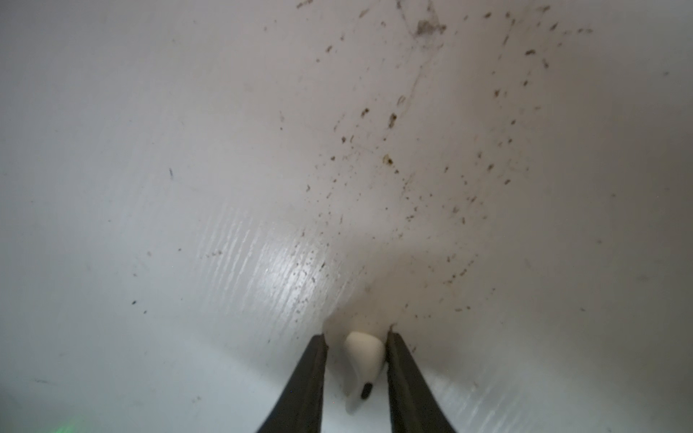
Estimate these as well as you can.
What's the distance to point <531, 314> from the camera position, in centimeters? 9.1
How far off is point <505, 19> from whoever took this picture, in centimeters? 8.4
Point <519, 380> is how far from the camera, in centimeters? 9.4
